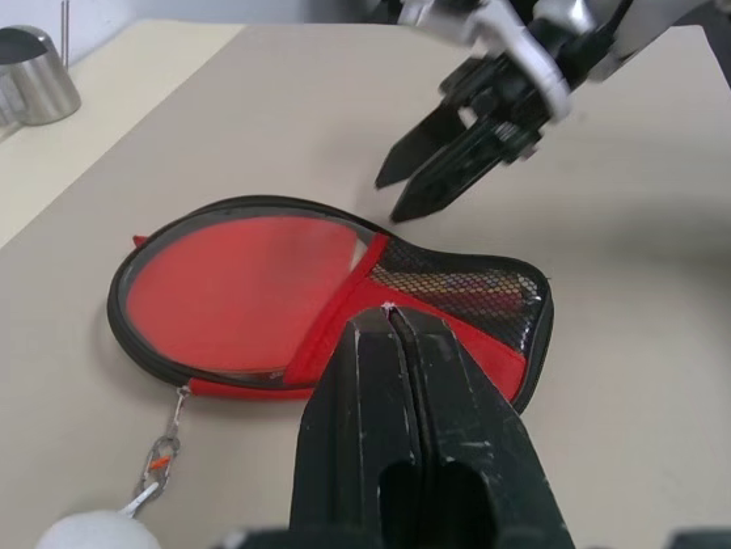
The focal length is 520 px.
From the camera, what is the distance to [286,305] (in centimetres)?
31.7

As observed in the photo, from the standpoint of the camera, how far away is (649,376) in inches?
11.24

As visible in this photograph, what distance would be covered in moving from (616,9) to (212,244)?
0.28 metres

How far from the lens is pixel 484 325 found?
0.945ft

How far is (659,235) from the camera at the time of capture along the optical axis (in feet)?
1.20

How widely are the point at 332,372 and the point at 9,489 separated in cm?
27.3

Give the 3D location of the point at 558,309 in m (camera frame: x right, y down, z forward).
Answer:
(0.119, 0.022, 0.323)

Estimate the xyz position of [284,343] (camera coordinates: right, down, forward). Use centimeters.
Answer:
(-4.6, 4.0, 29.3)

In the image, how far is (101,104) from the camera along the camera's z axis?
0.59 m

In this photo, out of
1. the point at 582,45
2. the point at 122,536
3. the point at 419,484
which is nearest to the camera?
the point at 419,484

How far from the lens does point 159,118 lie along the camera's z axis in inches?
21.65

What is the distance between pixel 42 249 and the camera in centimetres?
40.2

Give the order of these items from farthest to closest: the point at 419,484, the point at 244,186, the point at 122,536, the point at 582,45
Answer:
the point at 244,186
the point at 582,45
the point at 122,536
the point at 419,484

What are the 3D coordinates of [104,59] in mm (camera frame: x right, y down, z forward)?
(-356, -293, 686)

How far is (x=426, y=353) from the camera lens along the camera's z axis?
7.7cm

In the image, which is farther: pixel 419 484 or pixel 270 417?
pixel 270 417

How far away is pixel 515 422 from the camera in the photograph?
6.8 centimetres

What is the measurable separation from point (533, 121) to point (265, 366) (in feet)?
0.66

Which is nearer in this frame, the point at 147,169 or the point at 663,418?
the point at 663,418

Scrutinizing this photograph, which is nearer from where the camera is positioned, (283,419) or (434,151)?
(283,419)

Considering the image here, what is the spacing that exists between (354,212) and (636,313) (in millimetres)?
206

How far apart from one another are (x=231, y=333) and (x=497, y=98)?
0.20 meters

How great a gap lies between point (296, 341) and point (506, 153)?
16.1 cm
